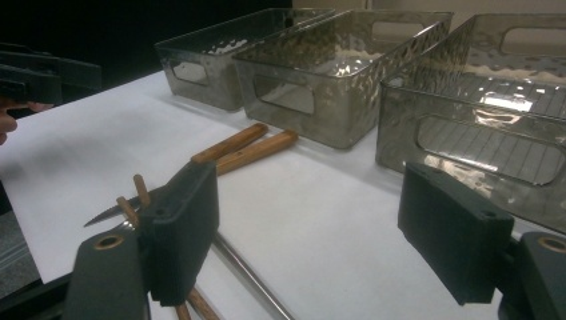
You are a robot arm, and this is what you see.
> What is the direct line distance between the point at 407,254 and the point at 369,179? I need it in cm. A rough figure will do. Just the number.
8
> Next: the point at 365,192 or the point at 407,254, which is closer to the camera?
point at 407,254
> The point at 203,271 is less than 9.8 centimeters from camera, true?
no
